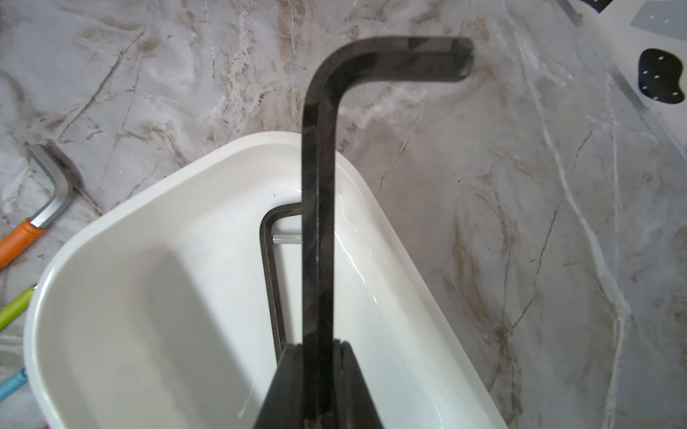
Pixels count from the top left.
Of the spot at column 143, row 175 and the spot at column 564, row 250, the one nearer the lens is the spot at column 143, row 175.
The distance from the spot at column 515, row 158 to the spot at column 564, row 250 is 74 mm.
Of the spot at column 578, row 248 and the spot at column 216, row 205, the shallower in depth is the spot at column 216, row 205.
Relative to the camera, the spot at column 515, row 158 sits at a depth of 224 mm.
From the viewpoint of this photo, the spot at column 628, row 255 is 236 mm away.
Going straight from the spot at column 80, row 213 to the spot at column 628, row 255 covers 398 mm.
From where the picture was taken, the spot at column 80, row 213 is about 168 mm away.
